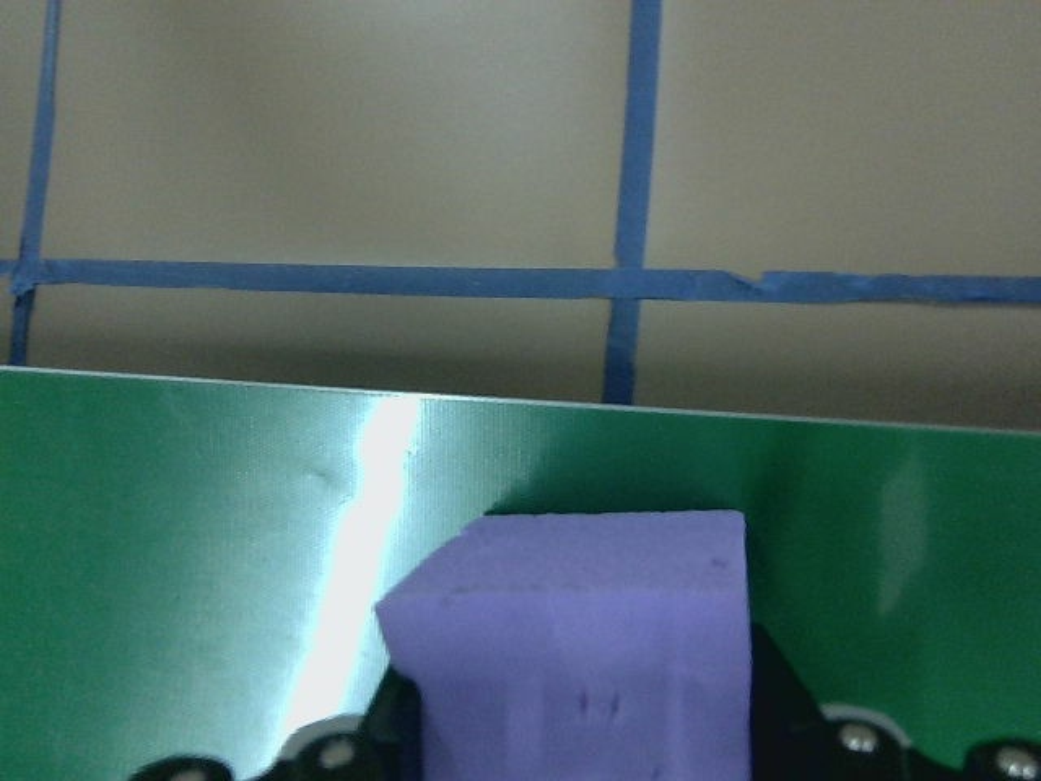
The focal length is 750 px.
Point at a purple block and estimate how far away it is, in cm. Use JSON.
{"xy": [573, 646], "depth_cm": 12.8}
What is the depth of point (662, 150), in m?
0.233
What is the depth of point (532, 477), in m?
0.176
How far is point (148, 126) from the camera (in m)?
0.279
